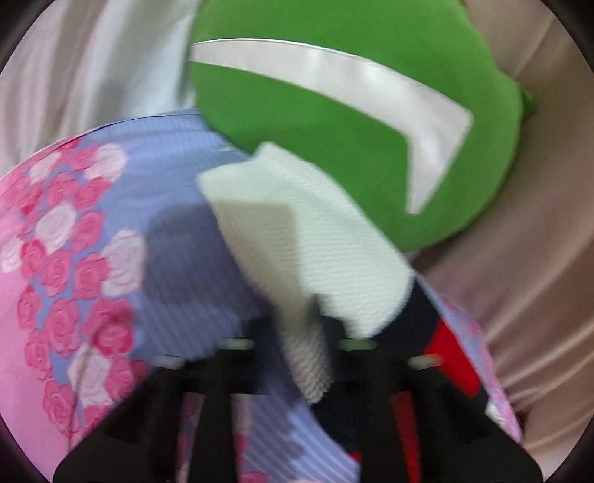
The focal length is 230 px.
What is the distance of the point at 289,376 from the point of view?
0.107m

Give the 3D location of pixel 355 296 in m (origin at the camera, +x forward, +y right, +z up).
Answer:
(0.138, 0.037, -0.034)

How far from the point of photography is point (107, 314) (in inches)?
3.48

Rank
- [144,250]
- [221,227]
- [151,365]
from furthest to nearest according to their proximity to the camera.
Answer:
[221,227], [144,250], [151,365]

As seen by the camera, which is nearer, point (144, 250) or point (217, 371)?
point (217, 371)

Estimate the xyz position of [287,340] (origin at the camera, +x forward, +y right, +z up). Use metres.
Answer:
(0.115, -0.005, -0.053)

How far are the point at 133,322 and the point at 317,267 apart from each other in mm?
113

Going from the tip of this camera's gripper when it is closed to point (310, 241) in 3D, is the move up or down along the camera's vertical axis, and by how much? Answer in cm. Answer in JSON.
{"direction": "up", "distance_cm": 3.6}

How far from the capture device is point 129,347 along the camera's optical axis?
0.087 metres

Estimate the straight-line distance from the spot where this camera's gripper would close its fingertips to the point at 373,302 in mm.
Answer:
51

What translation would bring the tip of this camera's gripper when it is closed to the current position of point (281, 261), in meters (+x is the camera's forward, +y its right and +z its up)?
(0.004, -0.009, 0.024)

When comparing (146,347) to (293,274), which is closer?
(146,347)

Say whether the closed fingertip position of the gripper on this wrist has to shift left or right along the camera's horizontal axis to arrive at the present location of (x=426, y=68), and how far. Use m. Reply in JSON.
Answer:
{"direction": "right", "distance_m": 0.081}

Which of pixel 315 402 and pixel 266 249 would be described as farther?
pixel 266 249

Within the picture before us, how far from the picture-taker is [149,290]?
0.343ft

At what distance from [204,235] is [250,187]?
0.047m

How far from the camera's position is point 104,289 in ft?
0.307

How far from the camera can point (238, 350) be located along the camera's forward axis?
84mm

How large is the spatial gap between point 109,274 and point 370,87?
0.638 ft

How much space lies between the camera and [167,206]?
13.2 cm

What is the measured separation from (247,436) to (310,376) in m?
0.050

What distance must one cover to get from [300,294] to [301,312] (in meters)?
0.011

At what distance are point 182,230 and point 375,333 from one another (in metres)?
0.137

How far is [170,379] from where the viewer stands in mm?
66

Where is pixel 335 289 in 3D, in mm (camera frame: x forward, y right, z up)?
(136, 24, -28)

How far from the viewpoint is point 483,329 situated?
0.194 m

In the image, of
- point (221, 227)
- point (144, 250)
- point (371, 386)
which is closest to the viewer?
point (371, 386)
